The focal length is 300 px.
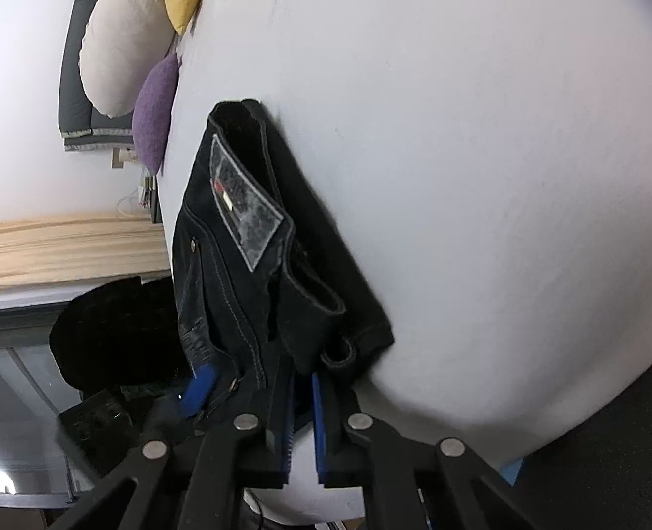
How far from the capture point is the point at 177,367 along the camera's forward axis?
48.34 inches

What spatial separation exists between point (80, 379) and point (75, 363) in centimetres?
7.8

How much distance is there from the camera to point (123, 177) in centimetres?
212.9

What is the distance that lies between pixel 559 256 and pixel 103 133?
8.547 feet

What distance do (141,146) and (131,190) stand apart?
5.588ft

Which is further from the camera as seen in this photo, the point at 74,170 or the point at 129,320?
the point at 74,170

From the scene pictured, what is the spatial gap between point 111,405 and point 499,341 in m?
0.224

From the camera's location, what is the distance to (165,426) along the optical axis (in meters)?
0.182

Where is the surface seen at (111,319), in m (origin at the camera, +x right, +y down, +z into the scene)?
(-1.004, 0.241, 1.172)

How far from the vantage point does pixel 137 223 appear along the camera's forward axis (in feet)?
6.537

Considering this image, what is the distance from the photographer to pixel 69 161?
171.8cm

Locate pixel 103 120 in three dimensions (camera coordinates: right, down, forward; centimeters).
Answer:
(-161.2, -111.5, 163.9)

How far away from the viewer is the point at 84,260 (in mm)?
1540

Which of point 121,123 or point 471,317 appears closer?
point 471,317

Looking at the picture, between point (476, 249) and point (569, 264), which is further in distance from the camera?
point (476, 249)

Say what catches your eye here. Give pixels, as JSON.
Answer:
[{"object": "cream pillow", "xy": [125, 27]}]

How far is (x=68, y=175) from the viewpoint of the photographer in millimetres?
1783

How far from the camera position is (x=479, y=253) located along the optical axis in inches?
3.72
